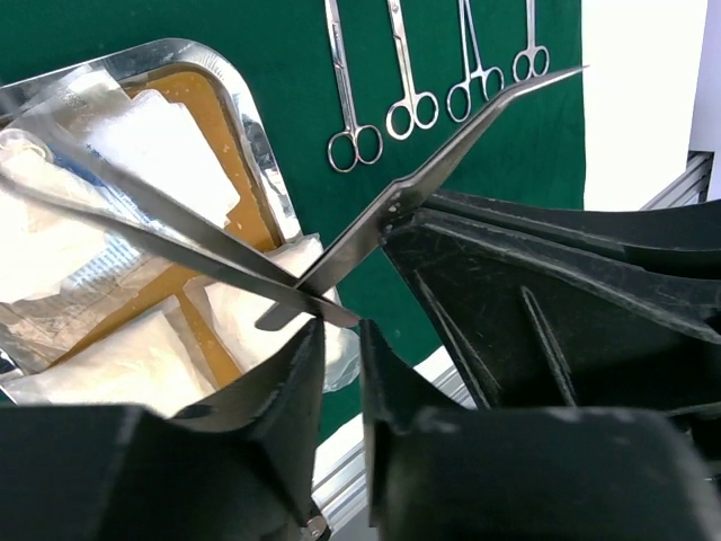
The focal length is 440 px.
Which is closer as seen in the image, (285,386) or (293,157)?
(285,386)

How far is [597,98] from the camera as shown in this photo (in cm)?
49.1

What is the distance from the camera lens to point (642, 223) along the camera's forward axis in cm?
12.3

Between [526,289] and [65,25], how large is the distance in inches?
9.55

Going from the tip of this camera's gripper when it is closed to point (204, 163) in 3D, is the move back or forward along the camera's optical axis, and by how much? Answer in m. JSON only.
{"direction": "forward", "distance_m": 0.103}

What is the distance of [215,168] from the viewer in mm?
260

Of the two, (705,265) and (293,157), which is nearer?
(705,265)

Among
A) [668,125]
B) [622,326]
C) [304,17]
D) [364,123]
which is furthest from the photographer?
[668,125]

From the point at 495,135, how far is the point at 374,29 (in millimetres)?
159

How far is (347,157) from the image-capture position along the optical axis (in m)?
0.324

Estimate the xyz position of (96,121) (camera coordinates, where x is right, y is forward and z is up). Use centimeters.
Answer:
(-12.5, 20.9, 7.3)

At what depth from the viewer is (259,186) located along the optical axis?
283 millimetres

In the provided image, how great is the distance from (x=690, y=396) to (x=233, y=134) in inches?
9.92

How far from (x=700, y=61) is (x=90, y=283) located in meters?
0.795

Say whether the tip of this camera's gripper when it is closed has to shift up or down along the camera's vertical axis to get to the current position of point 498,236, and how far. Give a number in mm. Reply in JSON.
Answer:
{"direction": "up", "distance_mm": 26}

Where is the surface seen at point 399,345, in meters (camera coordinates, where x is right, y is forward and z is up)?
(0.039, 0.415, -0.065)

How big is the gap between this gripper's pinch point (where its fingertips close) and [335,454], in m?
0.307

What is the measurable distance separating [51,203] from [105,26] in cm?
9.4

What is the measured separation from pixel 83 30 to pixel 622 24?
0.523m

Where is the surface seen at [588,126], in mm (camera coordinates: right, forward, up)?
(261, 497, 168)

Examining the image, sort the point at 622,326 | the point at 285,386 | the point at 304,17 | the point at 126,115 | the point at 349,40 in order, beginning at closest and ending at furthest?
the point at 285,386, the point at 622,326, the point at 126,115, the point at 304,17, the point at 349,40

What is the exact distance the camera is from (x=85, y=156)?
20.7cm

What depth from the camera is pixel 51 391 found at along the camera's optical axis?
23.5 cm

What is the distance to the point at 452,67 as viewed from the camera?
35.7cm

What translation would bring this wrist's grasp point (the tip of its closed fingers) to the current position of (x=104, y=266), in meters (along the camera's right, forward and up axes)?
(-0.133, 0.089, 0.022)

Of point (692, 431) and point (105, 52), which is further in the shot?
point (105, 52)

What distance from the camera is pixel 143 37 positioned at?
9.07 inches
